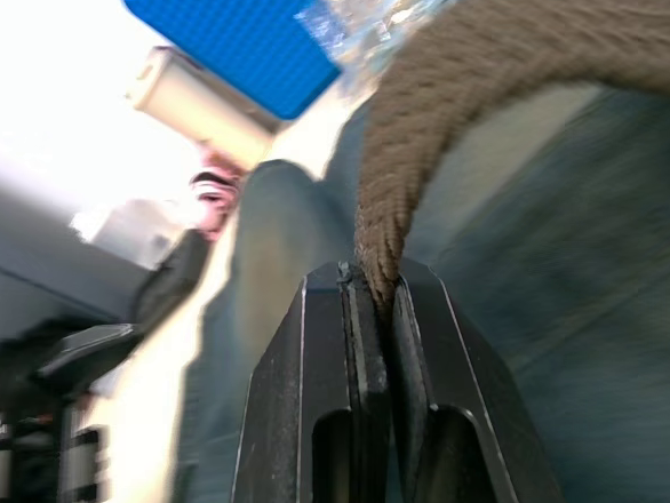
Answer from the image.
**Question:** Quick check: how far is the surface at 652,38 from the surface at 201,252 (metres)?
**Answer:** 0.577

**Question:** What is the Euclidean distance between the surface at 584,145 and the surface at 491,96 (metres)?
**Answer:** 0.092

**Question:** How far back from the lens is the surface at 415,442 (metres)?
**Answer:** 0.060

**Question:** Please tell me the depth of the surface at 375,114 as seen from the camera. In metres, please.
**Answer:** 0.073

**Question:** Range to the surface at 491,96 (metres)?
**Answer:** 0.064

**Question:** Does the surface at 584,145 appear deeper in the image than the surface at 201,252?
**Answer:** no

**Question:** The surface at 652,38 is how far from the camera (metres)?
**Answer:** 0.061

